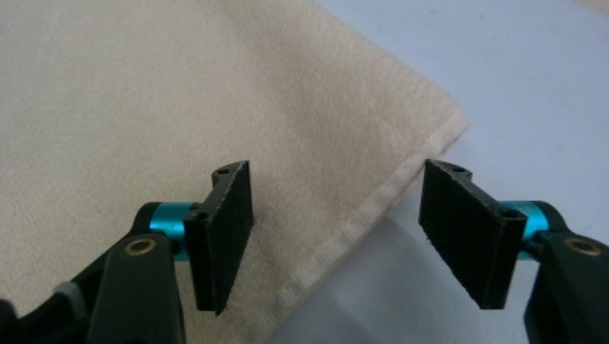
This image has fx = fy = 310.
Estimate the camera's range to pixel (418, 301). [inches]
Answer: That's 3.8in.
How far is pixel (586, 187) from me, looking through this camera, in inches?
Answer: The camera is 4.4in from pixel (586, 187).
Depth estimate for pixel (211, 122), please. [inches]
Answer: It's roughly 4.8in from the lens.
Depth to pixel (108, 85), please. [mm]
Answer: Estimated at 139mm.
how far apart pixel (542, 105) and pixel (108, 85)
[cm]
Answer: The distance is about 18.7cm.
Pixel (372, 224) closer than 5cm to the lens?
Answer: No.
